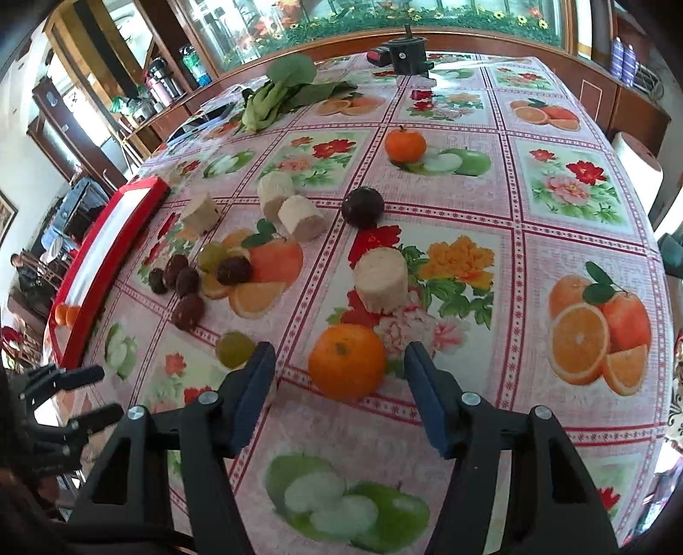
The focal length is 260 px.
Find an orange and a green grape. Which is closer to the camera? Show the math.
Orange: pixel (347, 361), depth ≈ 10.4 cm
Green grape: pixel (234, 350), depth ≈ 13.2 cm
Depths: 10.4 < 13.2
Closer: orange
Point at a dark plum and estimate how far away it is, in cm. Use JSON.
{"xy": [363, 205], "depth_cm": 15.6}
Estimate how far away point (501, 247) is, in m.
0.135
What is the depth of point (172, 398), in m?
0.148
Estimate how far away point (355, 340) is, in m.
0.107
